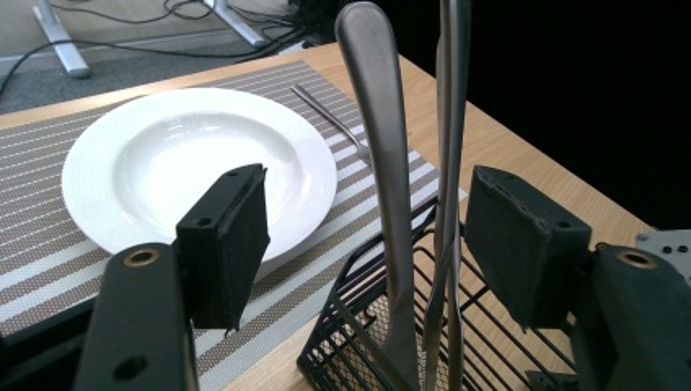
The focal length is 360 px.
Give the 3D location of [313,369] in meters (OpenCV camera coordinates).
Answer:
(-0.020, 0.108, 0.220)

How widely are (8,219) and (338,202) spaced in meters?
0.257

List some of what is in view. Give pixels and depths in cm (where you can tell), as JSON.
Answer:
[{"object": "plate", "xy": [194, 160], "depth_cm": 32.9}, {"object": "upright utensil handles", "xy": [383, 163]}]

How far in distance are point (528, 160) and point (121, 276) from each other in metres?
0.500

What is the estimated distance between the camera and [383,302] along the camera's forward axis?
27.2 centimetres

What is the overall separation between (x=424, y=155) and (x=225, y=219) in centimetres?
37.2

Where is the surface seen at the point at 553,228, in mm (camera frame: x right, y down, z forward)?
(43, 7, 72)

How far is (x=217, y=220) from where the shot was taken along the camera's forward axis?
0.242 ft

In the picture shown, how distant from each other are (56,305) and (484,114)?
529 mm

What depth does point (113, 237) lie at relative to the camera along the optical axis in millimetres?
235

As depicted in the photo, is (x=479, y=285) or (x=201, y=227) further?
(x=479, y=285)

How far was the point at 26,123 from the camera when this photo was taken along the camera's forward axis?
0.325 meters

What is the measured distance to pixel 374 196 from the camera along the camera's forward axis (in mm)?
361

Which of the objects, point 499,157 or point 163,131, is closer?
point 163,131

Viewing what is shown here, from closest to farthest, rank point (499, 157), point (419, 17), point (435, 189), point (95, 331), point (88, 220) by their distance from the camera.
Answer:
point (95, 331) → point (88, 220) → point (435, 189) → point (499, 157) → point (419, 17)

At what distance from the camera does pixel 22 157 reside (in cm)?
29.9

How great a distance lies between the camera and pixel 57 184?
0.288 m

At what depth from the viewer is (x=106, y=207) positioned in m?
0.251
